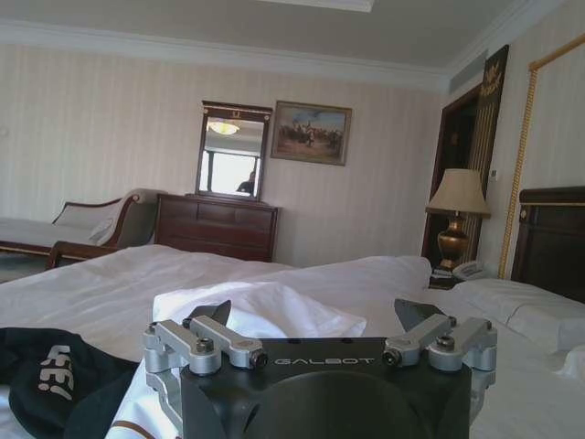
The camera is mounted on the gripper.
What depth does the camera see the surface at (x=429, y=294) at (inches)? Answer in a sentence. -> The z-distance from the camera to the surface at (x=429, y=294) is 69.8 inches.
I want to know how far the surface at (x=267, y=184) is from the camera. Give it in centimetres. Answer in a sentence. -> Looking through the camera, the surface at (x=267, y=184) is about 376.3 centimetres away.
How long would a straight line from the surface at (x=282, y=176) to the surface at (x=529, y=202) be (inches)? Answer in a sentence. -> The estimated distance from the surface at (x=529, y=202) to the surface at (x=282, y=176) is 90.9 inches.
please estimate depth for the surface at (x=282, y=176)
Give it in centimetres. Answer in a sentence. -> The surface at (x=282, y=176) sits 375.3 centimetres from the camera.
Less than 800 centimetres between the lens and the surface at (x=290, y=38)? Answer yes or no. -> yes
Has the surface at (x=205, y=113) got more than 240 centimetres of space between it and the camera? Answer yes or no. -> yes
